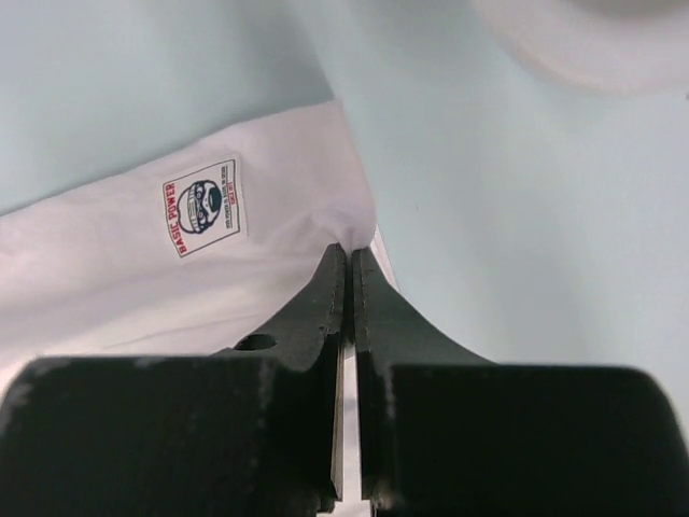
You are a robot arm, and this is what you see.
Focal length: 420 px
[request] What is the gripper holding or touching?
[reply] It is pinching the edge of a piece of pale fabric.
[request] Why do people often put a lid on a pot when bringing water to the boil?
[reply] The lid traps heat, so the water boils sooner.
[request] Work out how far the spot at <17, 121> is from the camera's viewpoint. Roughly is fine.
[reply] 20 centimetres
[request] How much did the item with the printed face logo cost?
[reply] The photo doesn't show a price, so I can't tell.
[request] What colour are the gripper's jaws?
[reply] Black
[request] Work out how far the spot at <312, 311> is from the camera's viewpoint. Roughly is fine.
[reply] 9 centimetres
